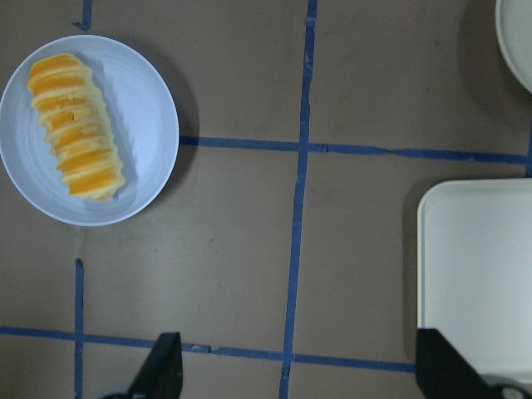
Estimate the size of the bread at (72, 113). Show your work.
Real size ≈ 15.4 cm
Endpoints: (50, 57), (106, 199)
Size in the image = sqrt((106 - 50)^2 + (199 - 57)^2) = 153 px
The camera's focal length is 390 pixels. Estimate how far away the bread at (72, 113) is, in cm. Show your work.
Distance = focal length * real size / size in the image = 390 * 15.4 / 153 = 39.3 cm
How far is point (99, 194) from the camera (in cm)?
40.0
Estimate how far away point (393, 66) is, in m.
0.398
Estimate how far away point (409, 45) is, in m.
0.395
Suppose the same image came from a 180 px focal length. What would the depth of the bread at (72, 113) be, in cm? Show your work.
Distance = focal length * real size / size in the image = 180 * 15.4 / 153 = 18.1 cm
